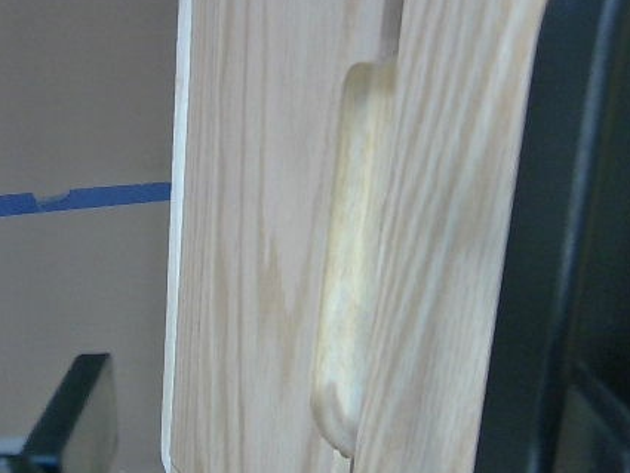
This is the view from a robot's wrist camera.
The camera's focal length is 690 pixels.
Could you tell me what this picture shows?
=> It shows a close view of pale, grained wood with a long rounded recess, a grey-brown surface with blue tape on the left, and a dark area on the right.
Going by depth from the camera, is the slot cut-out seen at (349, 263) the nearer one relative to the surface at (510, 232)?
=> no
Let me know the depth of the surface at (98, 156). I need it in centimeters. Digits only.
=> 32.5
Who is nearer to the camera, the surface at (277, 355) or the surface at (615, 30)?
=> surface at (615, 30)
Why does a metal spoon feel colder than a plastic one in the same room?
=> Metal conducts heat away from your hand faster than plastic does.
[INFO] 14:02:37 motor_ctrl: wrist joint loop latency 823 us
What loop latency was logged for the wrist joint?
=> 823 us
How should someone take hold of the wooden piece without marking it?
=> Gently, with clean, dry hands.
How much distance lies between the surface at (346, 141) and the slot cut-out seen at (349, 263), point to point (centimeters)? Digits only.
=> 3.9
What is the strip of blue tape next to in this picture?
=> The blue tape runs across the grey-brown surface up to the left edge of the pale wooden panel.
